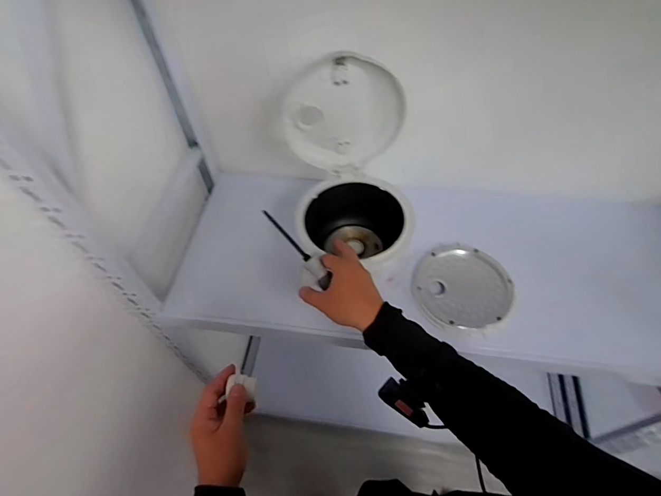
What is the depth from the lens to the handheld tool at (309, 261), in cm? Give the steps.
Edges: (265, 210), (326, 289)
True size across the line of sight ≈ 15.1 cm
Size in the image = √((326 − 265)² + (289 − 210)²) = 100 px
Focal length ≈ 400 px
Distance from the camera = focal length × true size ÷ size in the image = 400 × 15.1 ÷ 100 = 60.4 cm
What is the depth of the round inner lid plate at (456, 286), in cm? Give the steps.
Edges: (411, 286), (514, 286)
True size across the line of sight ≈ 20.8 cm
Size in the image = 514 − 411 = 103 px
Distance from the camera = focal length × true size ÷ size in the image = 400 × 20.8 ÷ 103 = 80.8 cm
